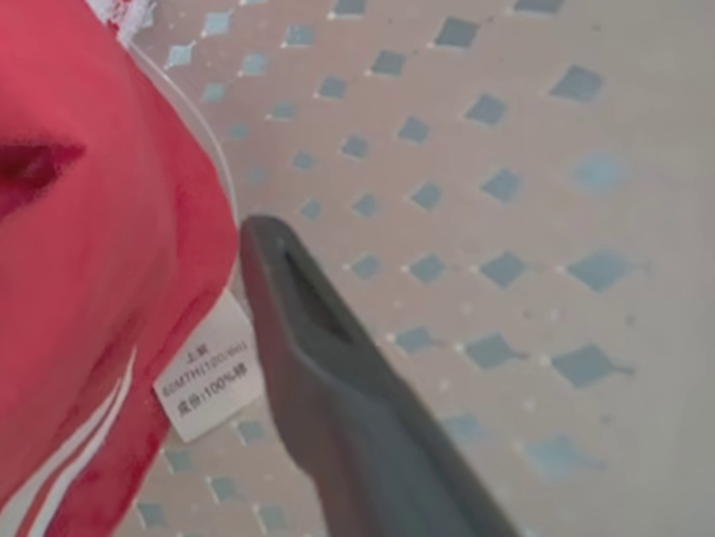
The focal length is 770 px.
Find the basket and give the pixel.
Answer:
[690,113]

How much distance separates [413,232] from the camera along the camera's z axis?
0.130 meters

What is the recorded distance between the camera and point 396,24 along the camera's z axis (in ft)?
0.388

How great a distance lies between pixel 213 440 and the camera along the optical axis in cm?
14.2

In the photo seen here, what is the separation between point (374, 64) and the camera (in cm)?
12.3

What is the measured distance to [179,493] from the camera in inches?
5.57

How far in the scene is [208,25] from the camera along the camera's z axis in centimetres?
14.0

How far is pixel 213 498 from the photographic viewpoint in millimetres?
136
